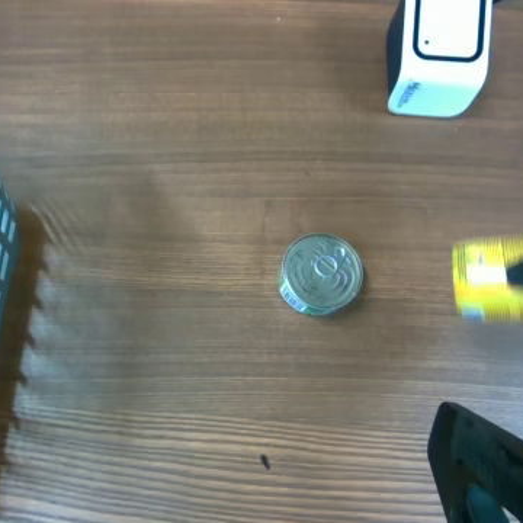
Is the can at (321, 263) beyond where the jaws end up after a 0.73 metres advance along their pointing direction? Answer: No.
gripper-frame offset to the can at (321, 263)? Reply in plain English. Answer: Move the gripper 0.119 metres to the right, 0.123 metres down and 0.327 metres forward.
